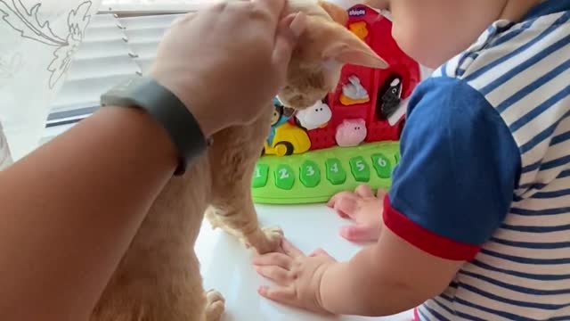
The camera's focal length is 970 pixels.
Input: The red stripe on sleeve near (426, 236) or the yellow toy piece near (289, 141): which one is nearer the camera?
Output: the red stripe on sleeve
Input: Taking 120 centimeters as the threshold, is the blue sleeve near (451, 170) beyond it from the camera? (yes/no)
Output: no
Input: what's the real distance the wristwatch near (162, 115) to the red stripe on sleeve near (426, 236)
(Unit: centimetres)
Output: 20.4 centimeters
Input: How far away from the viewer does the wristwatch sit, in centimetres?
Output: 59.5 centimeters
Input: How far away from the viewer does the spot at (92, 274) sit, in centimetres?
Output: 57.5 centimeters
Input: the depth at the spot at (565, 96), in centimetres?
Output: 63.7 centimeters
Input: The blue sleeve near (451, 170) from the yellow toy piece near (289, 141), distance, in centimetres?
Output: 35.9 centimeters
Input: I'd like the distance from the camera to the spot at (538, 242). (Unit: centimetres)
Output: 68.2 centimeters
